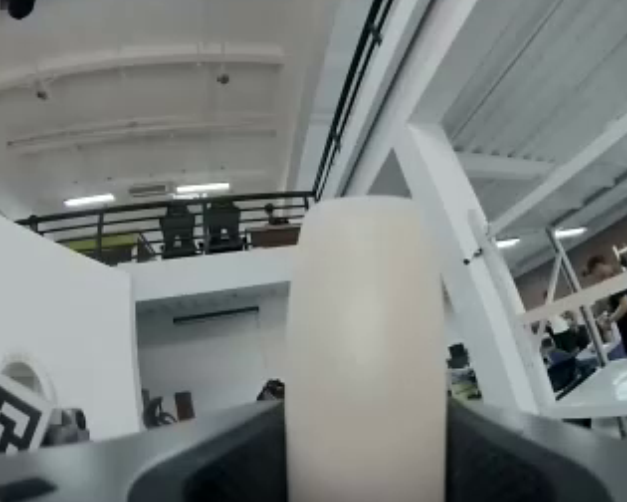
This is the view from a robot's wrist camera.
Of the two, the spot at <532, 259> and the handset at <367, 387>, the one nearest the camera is the handset at <367, 387>.
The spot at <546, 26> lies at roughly 4.0 feet from the camera.
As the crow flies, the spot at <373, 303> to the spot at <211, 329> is 14.8 feet.
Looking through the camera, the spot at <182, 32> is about 13.9 feet away.
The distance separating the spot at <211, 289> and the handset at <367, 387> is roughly 12.0 feet.
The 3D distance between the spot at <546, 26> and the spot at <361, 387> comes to 7.4 feet.
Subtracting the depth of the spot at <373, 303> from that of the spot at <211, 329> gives 13.5 feet.
